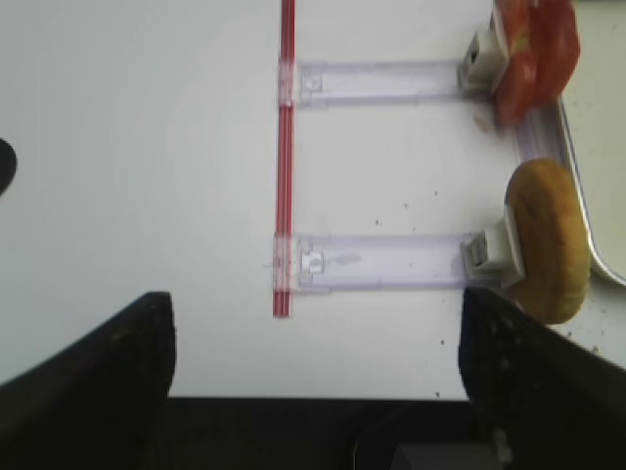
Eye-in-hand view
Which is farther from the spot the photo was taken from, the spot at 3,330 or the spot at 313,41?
spot at 313,41
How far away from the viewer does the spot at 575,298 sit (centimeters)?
22.2
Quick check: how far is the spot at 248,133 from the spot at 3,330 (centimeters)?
20.3
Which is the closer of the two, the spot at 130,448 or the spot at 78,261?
spot at 130,448
